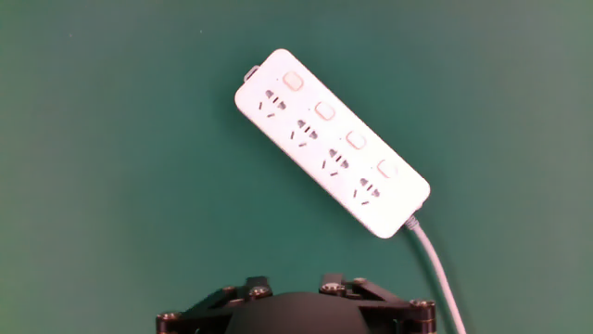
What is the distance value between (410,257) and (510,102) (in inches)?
7.74

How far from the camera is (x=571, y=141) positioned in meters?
0.453

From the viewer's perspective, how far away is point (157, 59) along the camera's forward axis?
42.6 cm

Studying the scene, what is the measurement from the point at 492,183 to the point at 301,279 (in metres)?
0.227

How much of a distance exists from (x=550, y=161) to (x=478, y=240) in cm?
11.6

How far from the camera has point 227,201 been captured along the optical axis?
0.432m

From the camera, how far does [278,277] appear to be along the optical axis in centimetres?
43.7

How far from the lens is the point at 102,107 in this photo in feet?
1.389

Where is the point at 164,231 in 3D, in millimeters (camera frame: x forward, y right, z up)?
(429, -139, -60)

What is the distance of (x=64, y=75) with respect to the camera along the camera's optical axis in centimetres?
42.1

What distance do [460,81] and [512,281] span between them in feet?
0.726

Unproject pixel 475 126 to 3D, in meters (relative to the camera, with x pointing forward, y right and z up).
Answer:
(0.447, 0.187, 0.049)

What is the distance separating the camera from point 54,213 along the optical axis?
422mm

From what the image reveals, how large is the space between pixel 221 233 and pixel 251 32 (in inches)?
8.20

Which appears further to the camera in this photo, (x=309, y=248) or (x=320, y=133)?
(x=309, y=248)

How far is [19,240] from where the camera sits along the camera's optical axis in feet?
1.380

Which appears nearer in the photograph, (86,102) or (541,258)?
(86,102)

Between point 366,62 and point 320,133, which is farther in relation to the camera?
point 366,62

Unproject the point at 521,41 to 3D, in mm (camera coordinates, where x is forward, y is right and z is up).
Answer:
(448, 236, 140)

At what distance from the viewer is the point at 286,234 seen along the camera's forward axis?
436 mm

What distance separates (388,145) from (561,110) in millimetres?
191
